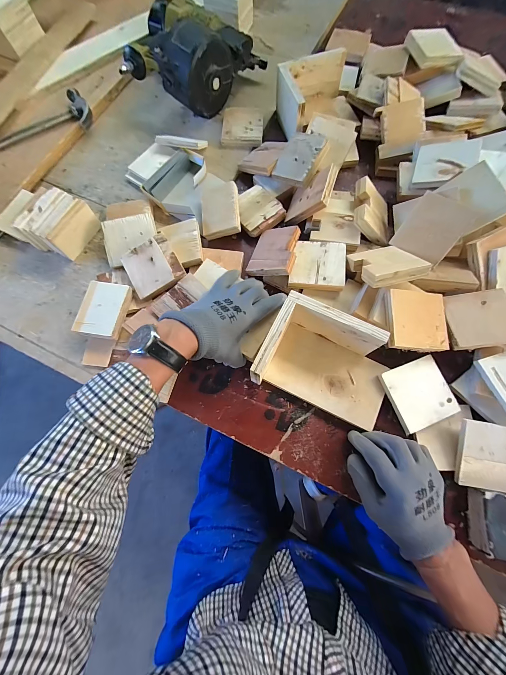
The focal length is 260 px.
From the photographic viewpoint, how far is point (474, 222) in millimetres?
388

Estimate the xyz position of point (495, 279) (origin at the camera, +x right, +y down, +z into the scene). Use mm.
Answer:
(381, -90, 409)

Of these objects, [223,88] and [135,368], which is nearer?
[135,368]

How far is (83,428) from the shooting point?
250 millimetres

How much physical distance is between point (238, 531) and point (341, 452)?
0.230m

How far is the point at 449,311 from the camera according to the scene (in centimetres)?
39.3

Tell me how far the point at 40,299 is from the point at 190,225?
0.299 meters

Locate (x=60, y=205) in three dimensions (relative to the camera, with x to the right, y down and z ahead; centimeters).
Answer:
(-32.5, -22.3, 43.9)

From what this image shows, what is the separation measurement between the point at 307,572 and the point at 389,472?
0.792 ft

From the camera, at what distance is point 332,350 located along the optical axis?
1.359 ft

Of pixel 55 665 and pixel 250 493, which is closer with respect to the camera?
pixel 55 665

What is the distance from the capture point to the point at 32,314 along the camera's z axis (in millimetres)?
457

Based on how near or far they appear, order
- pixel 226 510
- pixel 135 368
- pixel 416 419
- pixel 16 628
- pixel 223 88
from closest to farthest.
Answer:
pixel 16 628, pixel 135 368, pixel 416 419, pixel 226 510, pixel 223 88

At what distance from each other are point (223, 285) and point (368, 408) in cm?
28.4

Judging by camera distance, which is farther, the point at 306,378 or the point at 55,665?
the point at 306,378

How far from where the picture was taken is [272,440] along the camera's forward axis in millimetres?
389

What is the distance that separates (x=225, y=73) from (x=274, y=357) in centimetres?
59.0

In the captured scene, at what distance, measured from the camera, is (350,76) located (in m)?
0.595

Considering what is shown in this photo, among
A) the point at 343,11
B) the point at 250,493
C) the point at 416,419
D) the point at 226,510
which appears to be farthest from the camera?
the point at 343,11

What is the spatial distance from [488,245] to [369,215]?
18.4 centimetres

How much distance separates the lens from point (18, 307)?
461 millimetres

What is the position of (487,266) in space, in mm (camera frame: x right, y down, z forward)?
(368, -112, 408)

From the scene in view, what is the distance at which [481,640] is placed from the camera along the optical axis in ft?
0.872
